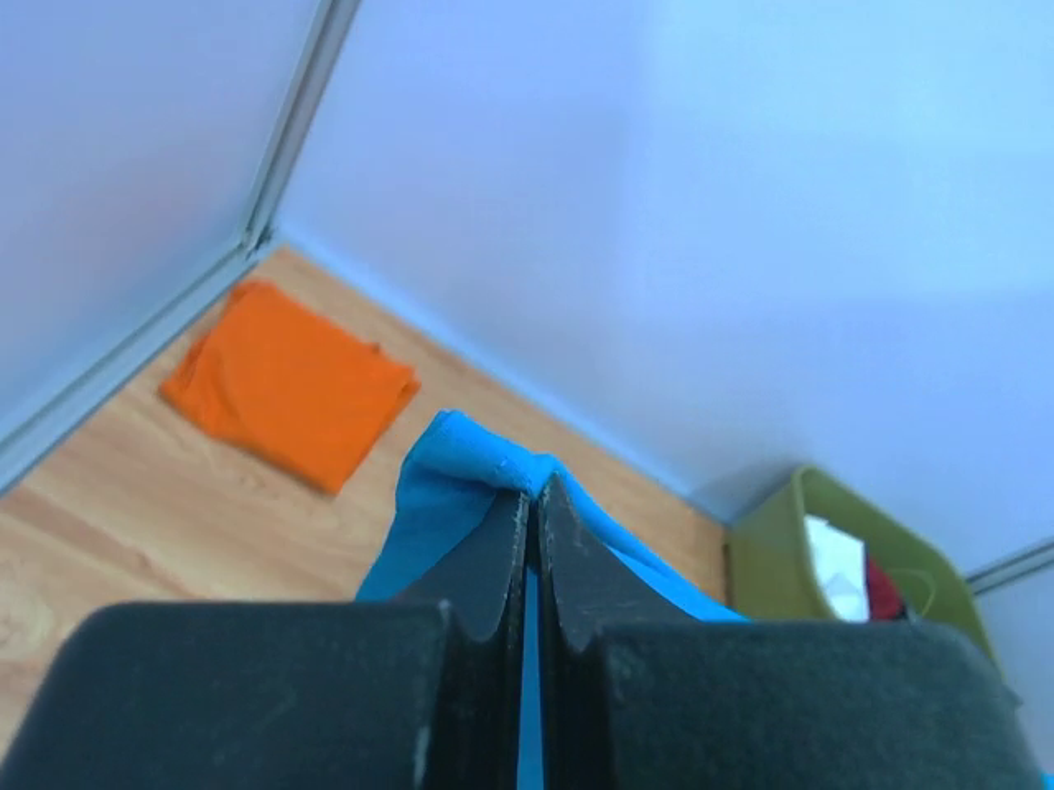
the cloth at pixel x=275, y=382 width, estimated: 7.9 inches
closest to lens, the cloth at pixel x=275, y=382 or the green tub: The cloth
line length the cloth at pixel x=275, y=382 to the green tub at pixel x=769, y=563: 25.7 inches
